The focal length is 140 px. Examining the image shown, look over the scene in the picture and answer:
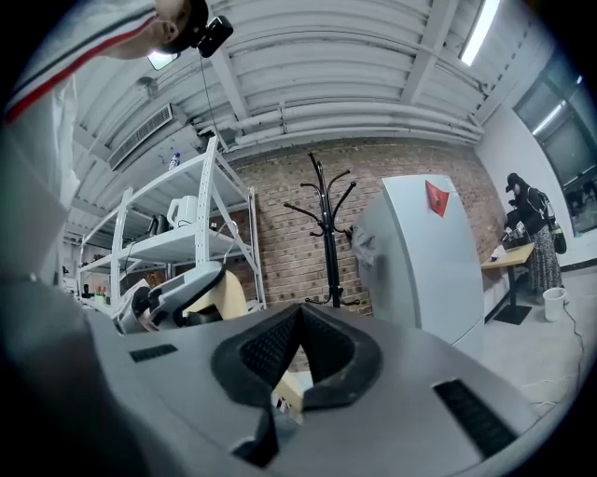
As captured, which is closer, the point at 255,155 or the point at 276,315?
the point at 276,315

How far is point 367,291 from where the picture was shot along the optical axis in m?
1.04

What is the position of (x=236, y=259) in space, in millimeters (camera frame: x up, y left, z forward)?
(-200, 561, 1170)

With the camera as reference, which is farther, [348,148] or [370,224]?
[348,148]

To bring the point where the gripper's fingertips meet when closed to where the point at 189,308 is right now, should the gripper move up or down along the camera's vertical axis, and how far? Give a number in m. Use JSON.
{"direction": "down", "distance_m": 0.047}

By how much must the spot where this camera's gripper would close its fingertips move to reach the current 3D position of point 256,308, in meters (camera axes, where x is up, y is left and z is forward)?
(-0.439, 0.295, 0.772)

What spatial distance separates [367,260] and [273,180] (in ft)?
3.74

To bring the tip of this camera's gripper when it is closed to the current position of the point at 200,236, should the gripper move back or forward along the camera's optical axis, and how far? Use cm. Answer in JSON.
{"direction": "forward", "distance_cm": 39.6}

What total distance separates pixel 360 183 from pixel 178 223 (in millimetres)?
1412

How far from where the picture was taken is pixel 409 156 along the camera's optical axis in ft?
4.28

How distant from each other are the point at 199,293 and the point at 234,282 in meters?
0.04

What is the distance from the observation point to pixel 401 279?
0.57m

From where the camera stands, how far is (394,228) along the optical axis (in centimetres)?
58.0

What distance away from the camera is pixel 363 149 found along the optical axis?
4.413ft

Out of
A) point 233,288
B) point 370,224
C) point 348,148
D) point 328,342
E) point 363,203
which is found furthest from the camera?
point 348,148

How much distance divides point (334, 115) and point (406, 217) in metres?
1.25

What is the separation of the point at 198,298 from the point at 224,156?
1.87 metres

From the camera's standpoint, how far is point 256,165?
138.4cm

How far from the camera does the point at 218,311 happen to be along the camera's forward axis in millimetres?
151

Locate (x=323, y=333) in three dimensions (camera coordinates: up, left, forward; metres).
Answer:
(-0.062, -0.014, 0.079)

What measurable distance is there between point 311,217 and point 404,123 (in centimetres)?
158.4

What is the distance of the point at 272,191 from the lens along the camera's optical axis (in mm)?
1293

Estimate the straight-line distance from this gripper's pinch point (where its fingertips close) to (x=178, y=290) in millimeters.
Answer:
118

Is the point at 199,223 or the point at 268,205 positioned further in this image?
the point at 268,205

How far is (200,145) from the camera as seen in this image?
1.14m

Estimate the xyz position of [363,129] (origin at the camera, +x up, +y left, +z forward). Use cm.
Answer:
(114.6, -67.3, 122.8)

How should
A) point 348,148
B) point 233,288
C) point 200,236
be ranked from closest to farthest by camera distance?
1. point 233,288
2. point 200,236
3. point 348,148
